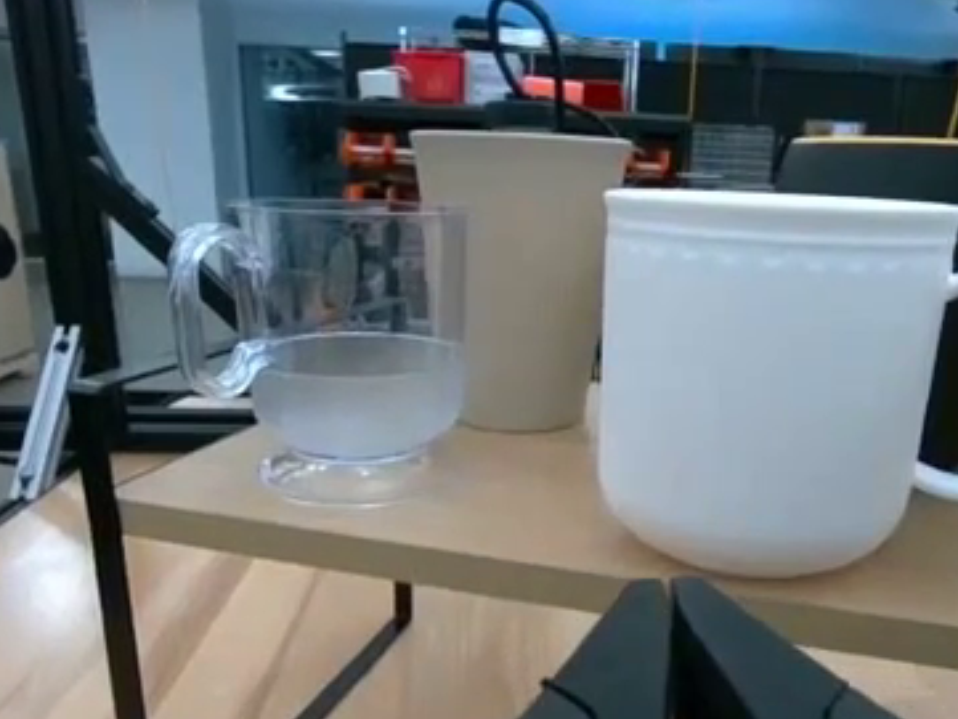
The gap between the jaw tips and the handle at pixel x=208, y=237 is about 16.9 centimeters.
The gap between the jaw tips and the beige cup at pixel x=526, y=181 is about 21.4 centimeters.
